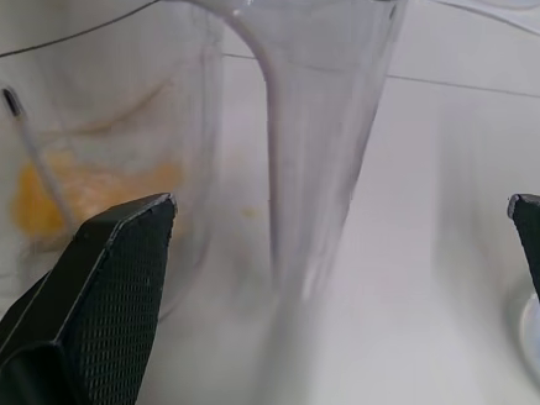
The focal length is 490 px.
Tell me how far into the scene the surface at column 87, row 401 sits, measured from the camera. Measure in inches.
2.5 in
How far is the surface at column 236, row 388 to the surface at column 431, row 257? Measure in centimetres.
11.8 cm
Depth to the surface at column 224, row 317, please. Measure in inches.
8.7 in
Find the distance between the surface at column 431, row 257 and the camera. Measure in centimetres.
25.1 cm
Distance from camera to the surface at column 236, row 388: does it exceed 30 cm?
no
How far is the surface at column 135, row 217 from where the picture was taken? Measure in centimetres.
8.2 cm
